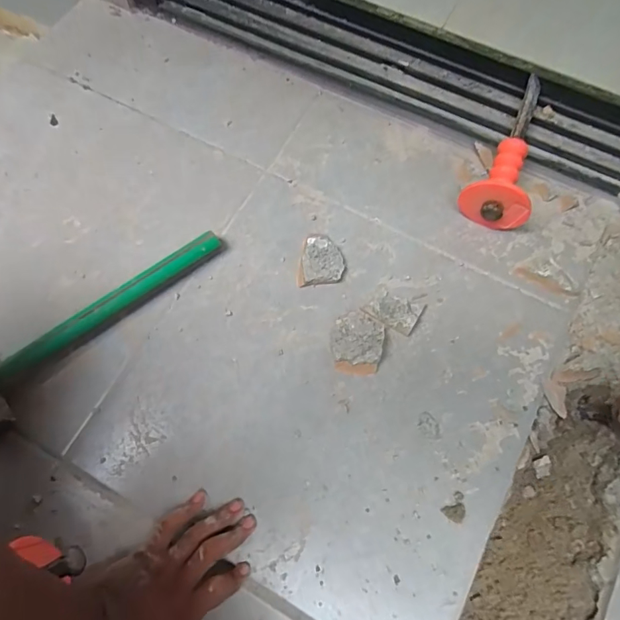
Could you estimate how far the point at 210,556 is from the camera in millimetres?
407

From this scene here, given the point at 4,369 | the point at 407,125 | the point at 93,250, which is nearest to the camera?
the point at 4,369

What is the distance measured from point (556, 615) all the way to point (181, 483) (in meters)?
0.398

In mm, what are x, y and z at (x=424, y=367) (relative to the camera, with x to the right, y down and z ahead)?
(124, 63, 500)

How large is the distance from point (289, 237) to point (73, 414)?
12.04 inches

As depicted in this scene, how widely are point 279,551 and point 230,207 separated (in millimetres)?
387

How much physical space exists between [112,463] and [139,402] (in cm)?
6.5

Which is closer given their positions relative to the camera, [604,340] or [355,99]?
[604,340]

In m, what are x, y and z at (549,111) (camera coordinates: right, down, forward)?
(0.317, -0.263, 0.612)

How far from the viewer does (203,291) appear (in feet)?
1.751

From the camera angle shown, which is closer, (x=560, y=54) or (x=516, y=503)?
(x=516, y=503)

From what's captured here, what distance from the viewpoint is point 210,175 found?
1.932ft

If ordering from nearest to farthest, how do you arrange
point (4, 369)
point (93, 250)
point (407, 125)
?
1. point (4, 369)
2. point (93, 250)
3. point (407, 125)

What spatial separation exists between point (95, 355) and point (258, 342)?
178 mm

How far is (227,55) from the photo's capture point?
670 millimetres

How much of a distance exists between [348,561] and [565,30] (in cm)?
73.4

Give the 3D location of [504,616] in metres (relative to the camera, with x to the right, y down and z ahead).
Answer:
(0.206, 0.324, 0.488)

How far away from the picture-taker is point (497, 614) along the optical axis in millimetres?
492

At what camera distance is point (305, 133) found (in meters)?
0.621

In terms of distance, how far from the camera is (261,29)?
0.672m

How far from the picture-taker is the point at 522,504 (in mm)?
525

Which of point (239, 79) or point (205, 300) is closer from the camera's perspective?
point (205, 300)

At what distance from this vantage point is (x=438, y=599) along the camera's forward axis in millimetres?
425
